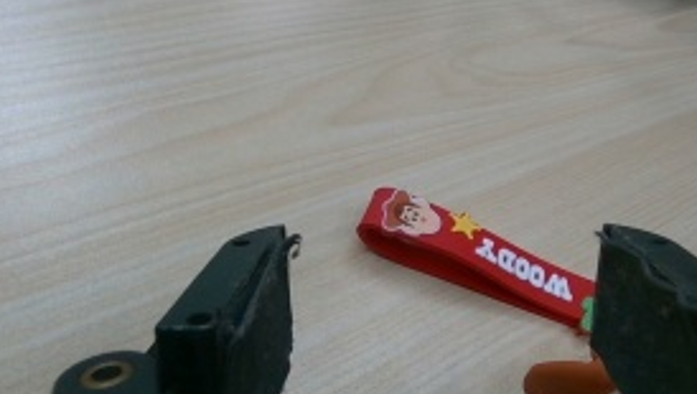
Find the distance between the spot at pixel x=189, y=13 and the camera. (in inches) Digits only.
Answer: 9.6
How far does the spot at pixel x=375, y=329 lie from the point of view of this shot in inches? Digits only.
Answer: 5.7
does the spot at pixel x=596, y=1 sit closer to the lens than the spot at pixel x=314, y=349 does
Yes or no?
Answer: no
Find the distance between the spot at pixel x=296, y=64 and the camera. (in inches) Digits only.
Answer: 9.0
